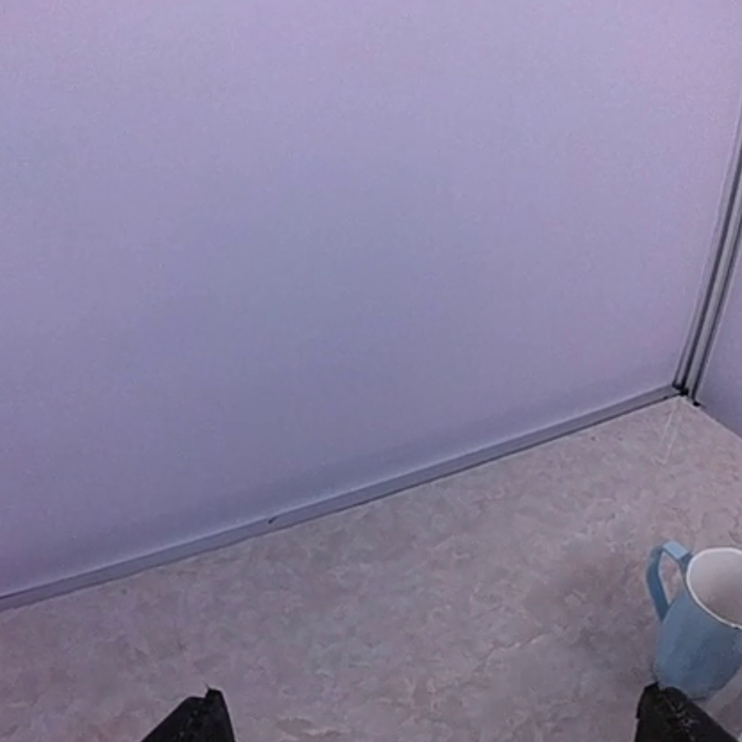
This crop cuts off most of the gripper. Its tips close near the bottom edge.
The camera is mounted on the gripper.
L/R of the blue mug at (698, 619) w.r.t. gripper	right
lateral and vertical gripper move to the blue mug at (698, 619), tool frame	right: 7.5 in / down: 8.5 in
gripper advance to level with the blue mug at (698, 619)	9.1 in
